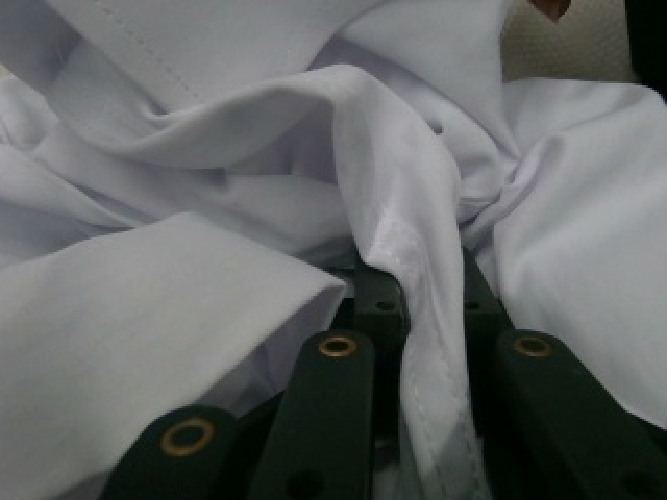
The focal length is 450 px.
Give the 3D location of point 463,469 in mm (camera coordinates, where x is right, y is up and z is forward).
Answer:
(20, -34, 68)

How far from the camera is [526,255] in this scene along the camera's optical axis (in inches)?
3.88

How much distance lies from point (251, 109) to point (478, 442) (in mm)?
76

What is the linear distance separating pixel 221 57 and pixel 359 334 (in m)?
0.072

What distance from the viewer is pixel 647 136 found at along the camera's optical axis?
0.399ft

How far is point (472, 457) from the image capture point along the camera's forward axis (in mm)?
68

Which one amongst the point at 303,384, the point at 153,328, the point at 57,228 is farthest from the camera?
the point at 57,228

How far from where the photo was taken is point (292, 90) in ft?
0.298

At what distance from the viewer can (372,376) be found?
65 millimetres

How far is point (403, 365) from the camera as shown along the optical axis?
0.077 m

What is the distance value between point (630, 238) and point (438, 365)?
66 millimetres

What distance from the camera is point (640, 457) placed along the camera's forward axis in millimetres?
49

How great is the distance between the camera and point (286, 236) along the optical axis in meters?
0.112

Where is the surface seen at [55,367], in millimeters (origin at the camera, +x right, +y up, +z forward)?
(-52, -22, 87)

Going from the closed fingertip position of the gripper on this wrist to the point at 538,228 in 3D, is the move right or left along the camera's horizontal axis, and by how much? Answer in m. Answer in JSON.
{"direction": "right", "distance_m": 0.031}

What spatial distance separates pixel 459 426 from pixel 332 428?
0.024 m

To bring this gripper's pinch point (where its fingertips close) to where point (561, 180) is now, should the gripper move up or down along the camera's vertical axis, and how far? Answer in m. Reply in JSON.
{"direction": "up", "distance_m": 0.024}

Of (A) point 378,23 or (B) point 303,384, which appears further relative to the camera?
(A) point 378,23

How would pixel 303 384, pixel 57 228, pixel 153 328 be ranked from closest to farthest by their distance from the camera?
pixel 303 384 → pixel 153 328 → pixel 57 228

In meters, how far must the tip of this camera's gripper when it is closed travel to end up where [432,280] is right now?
0.029

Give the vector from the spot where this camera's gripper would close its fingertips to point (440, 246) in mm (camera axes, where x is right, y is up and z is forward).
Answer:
(3, 7, -28)

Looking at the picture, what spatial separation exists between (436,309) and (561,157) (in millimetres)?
64

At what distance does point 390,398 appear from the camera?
79mm

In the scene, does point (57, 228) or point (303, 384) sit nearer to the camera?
point (303, 384)

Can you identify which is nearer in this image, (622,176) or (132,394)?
(132,394)

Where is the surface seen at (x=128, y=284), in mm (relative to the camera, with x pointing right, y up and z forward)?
(-43, -7, 97)
